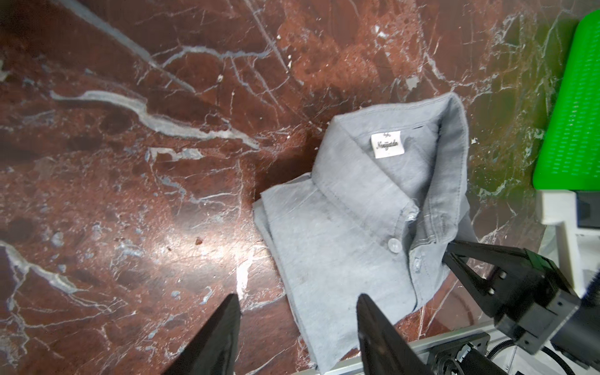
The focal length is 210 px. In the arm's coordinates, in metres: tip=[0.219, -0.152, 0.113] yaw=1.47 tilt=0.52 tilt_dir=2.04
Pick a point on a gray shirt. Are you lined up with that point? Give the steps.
Gray shirt: at (359, 225)
Spot straight below the gripper: (244, 225)
Offset right in the image ~ 0.097 m
Offset up in the image ~ -0.002 m
Image right, in the arm's axes = (cos(yaw), sin(yaw)) = (cos(1.47), sin(1.47)) = (0.101, 0.995)
Image up, in the arm's axes = (-sin(yaw), cos(yaw)) = (-0.995, 0.101)
Move = offset right * image right + offset up * image up = 0.097 * (0.101, 0.995) + (-0.002) * (-0.995, 0.101) = (0.012, 0.096) m
New position = tip + move = (0.219, -0.152) + (0.012, 0.096) = (0.231, -0.056) m
Distance to move = sqrt(0.012**2 + 0.096**2) = 0.097 m
Lined up (within 0.02 m)? 0.097 >= 0.02, so no
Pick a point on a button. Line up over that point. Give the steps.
Button: at (394, 245)
Spot straight below the gripper: (244, 225)
Offset right in the image ~ 0.133 m
Offset up in the image ~ -0.024 m
Image right, in the arm's axes = (cos(yaw), sin(yaw)) = (cos(1.47), sin(1.47)) = (0.101, 0.995)
Image up, in the arm's axes = (-sin(yaw), cos(yaw)) = (-0.995, 0.101)
Move = offset right * image right + offset up * image up = 0.133 * (0.101, 0.995) + (-0.024) * (-0.995, 0.101) = (0.037, 0.130) m
New position = tip + move = (0.219, -0.152) + (0.037, 0.130) = (0.256, -0.022) m
Distance to move = sqrt(0.037**2 + 0.130**2) = 0.135 m
Lined up to begin with (within 0.02 m)? 0.135 >= 0.02, so no
